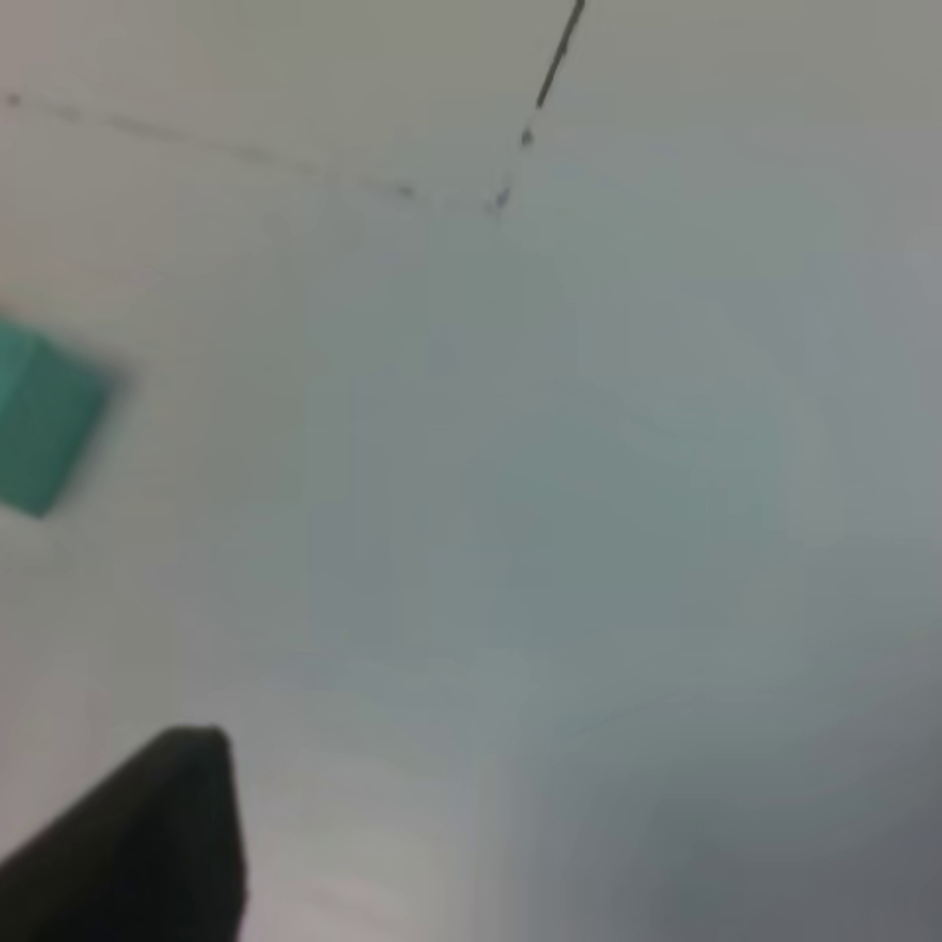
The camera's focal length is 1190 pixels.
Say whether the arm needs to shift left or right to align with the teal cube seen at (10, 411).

left

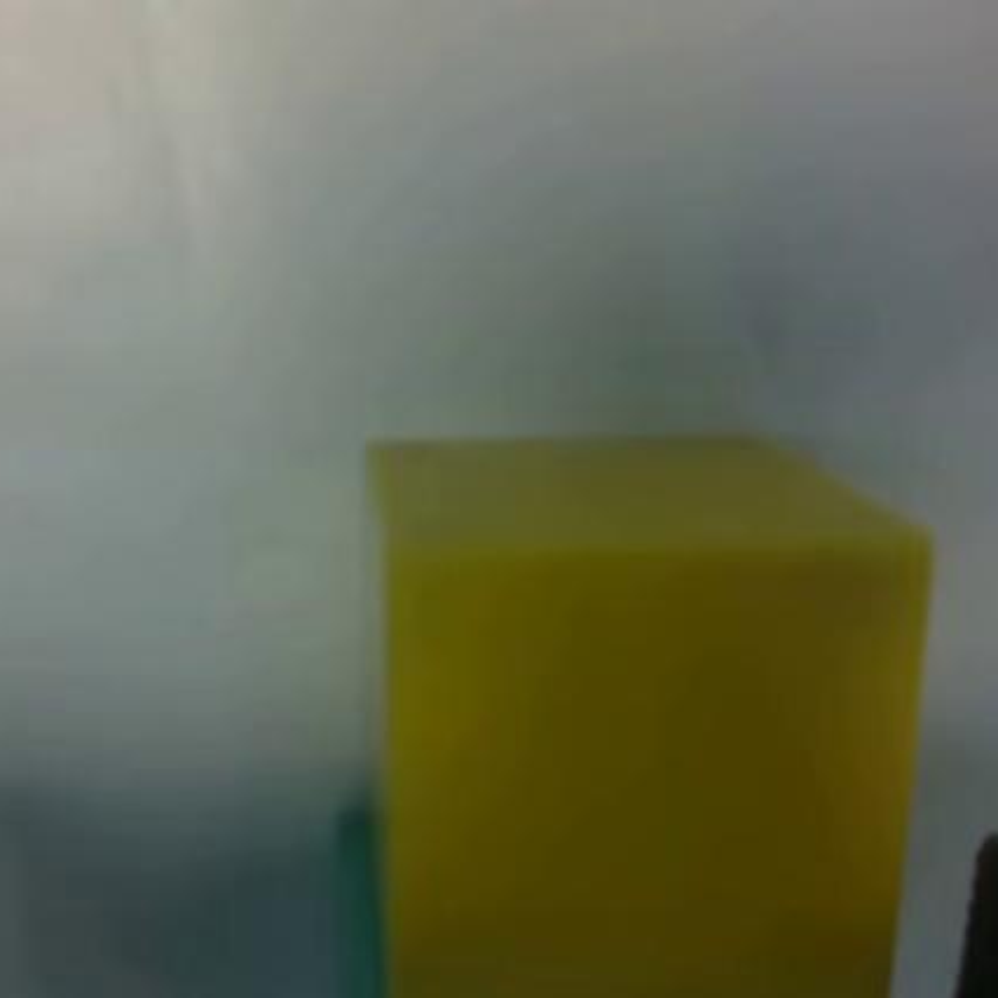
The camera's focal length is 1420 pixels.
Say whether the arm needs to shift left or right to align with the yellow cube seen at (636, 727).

right

